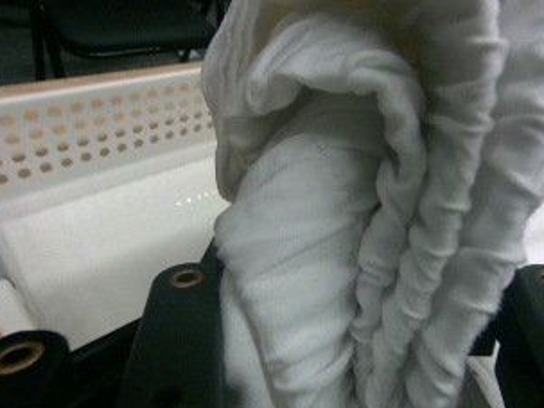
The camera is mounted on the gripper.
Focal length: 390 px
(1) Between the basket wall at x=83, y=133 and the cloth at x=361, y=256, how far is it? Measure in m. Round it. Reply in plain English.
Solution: I get 0.31 m.
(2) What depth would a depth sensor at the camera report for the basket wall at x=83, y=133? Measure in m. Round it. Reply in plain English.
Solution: It's 0.33 m away.
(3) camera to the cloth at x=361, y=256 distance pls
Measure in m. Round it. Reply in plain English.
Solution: Close to 0.07 m.
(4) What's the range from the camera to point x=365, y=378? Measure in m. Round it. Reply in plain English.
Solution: Its depth is about 0.08 m.
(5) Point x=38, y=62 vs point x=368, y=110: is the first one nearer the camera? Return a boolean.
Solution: false
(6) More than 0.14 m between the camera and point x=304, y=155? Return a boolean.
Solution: false
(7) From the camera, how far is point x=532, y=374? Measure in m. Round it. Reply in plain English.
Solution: It's about 0.06 m away.
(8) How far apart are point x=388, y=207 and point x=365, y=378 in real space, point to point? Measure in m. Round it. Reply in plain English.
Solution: 0.04 m or so.
